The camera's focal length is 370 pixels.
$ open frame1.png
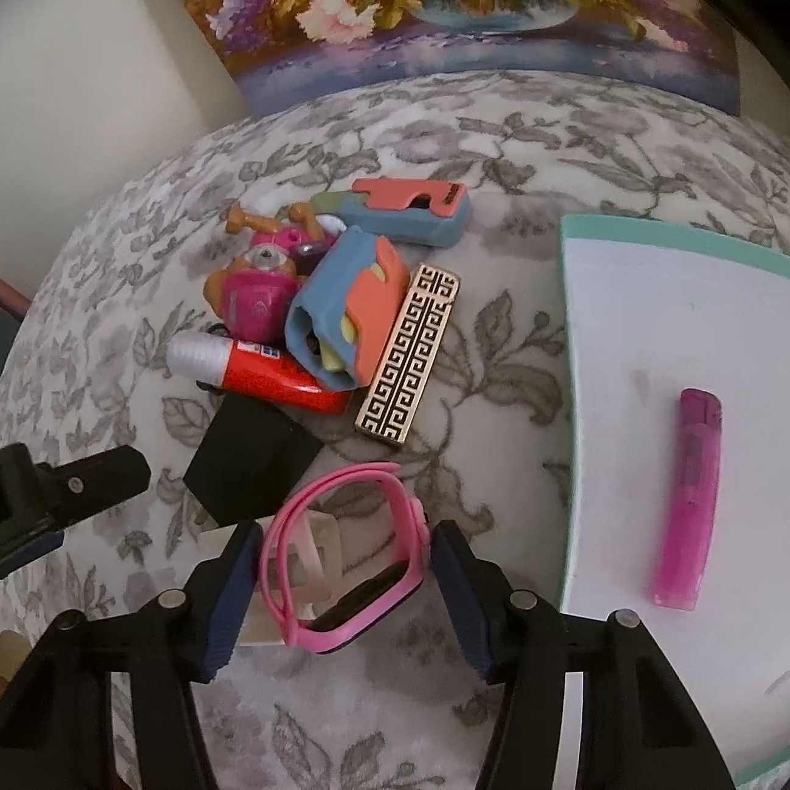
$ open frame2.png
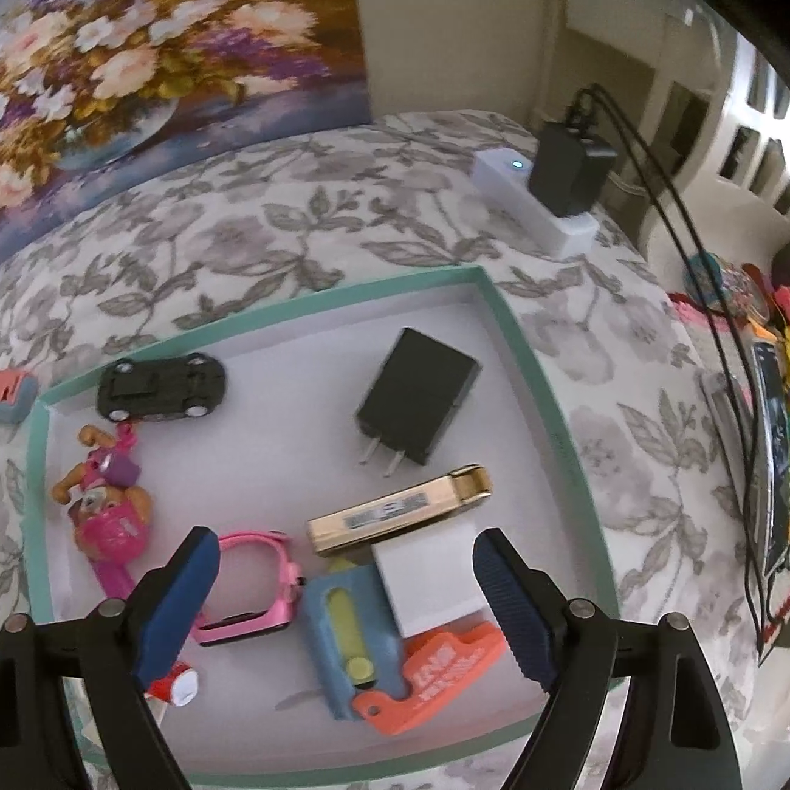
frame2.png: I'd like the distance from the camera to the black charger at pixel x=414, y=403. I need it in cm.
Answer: 16.1 centimeters
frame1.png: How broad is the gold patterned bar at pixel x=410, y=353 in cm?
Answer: 2.0 centimeters
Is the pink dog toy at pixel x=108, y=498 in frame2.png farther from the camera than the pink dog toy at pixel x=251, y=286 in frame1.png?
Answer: yes
